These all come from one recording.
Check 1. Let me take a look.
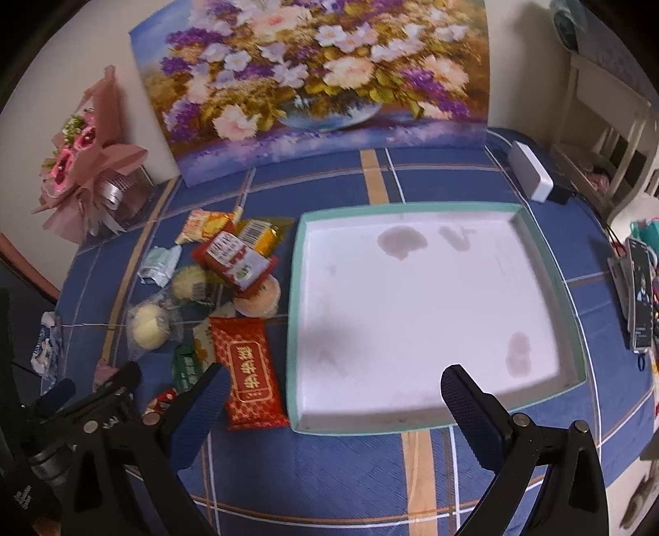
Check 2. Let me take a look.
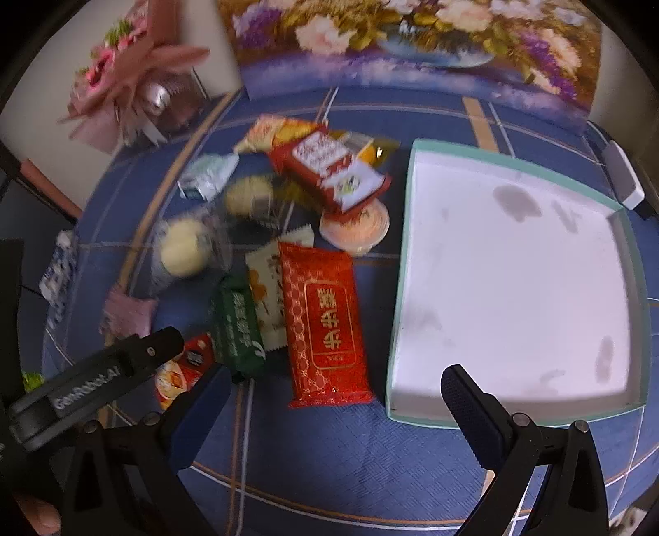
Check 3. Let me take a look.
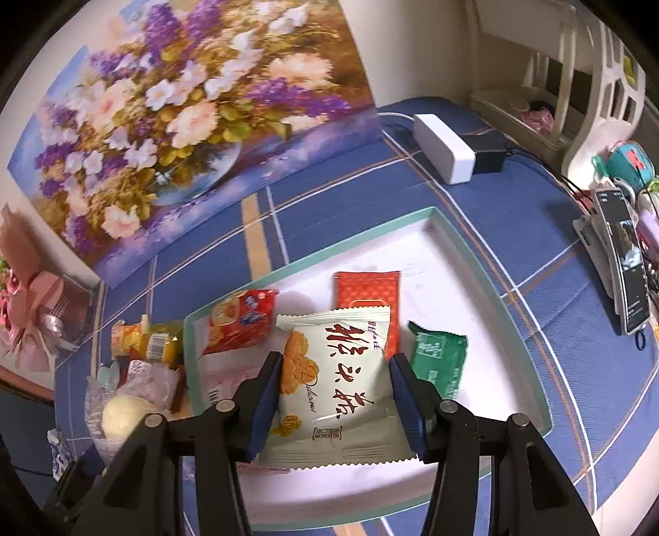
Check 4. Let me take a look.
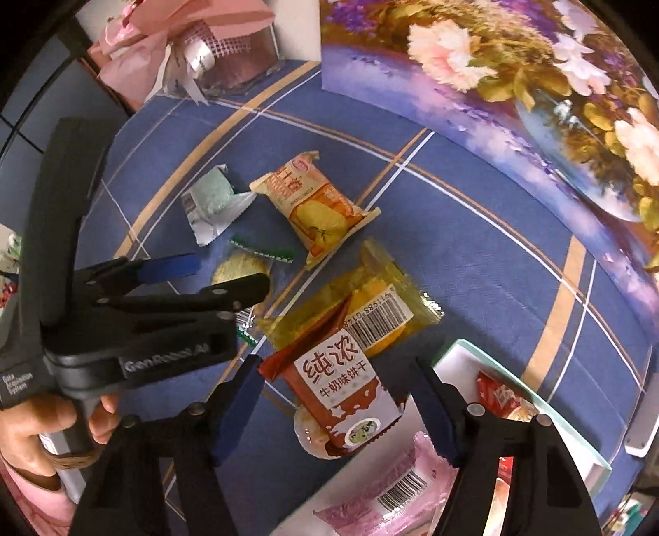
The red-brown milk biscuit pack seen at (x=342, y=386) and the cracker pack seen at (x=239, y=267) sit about 0.121 m from each other.
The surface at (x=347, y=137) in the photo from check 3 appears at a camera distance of 0.321 m.
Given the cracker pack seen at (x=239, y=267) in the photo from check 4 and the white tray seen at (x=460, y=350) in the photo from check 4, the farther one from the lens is the cracker pack.
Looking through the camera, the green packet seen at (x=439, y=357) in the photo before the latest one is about 0.172 m away.
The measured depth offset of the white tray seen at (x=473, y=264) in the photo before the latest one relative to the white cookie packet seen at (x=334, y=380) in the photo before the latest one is 0.094 m.
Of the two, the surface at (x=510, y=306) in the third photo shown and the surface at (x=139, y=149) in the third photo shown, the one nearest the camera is the surface at (x=510, y=306) in the third photo shown.
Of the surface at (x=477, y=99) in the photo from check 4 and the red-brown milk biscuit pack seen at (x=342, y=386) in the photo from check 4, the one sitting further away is the surface at (x=477, y=99) in the photo from check 4.
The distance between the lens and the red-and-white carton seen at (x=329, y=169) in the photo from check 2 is 0.157 m.
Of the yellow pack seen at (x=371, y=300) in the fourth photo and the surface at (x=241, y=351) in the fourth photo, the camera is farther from the surface at (x=241, y=351) in the fourth photo.
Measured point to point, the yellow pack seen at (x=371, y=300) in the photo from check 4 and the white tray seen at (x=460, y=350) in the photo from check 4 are 0.078 m apart.
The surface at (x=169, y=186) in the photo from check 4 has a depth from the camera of 0.252 m.
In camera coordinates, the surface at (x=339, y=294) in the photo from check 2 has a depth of 0.179 m.
